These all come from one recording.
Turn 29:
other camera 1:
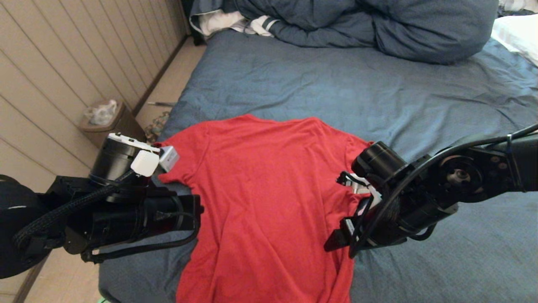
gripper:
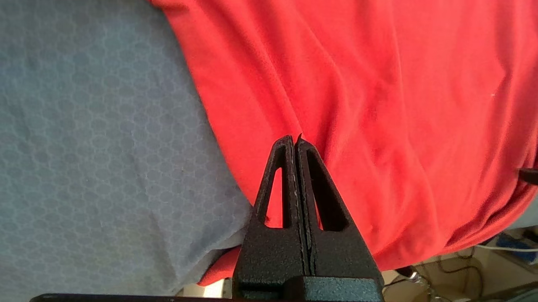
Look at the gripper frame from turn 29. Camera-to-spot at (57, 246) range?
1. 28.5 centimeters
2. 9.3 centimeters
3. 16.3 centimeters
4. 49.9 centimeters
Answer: 3. 16.3 centimeters
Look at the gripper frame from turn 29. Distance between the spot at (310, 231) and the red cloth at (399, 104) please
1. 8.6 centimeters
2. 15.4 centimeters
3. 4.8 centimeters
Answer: 2. 15.4 centimeters
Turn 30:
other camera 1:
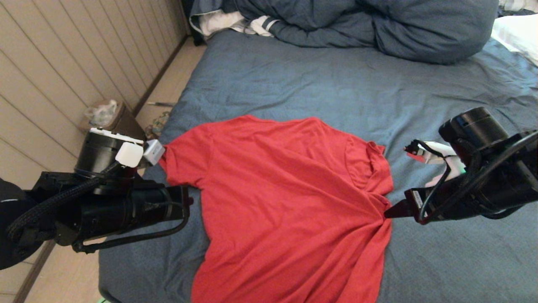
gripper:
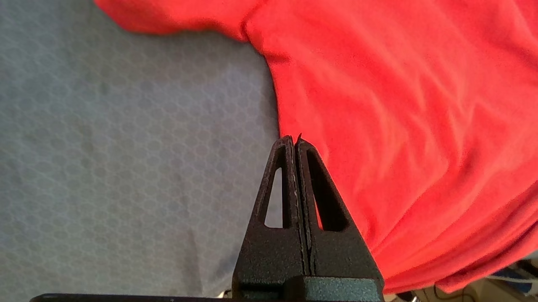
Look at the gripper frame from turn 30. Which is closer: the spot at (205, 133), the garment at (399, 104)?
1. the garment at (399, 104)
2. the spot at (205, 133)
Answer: 2. the spot at (205, 133)
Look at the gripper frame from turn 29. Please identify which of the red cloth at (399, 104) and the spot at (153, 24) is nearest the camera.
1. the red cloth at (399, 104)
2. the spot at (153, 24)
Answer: 2. the spot at (153, 24)
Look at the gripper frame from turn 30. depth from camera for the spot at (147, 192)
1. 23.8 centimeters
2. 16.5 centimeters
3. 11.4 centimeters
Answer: 2. 16.5 centimeters
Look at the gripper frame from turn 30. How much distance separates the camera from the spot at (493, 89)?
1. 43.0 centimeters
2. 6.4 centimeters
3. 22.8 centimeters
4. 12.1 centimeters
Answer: 3. 22.8 centimeters
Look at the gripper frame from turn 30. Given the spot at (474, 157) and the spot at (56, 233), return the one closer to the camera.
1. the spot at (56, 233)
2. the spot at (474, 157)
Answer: 1. the spot at (56, 233)
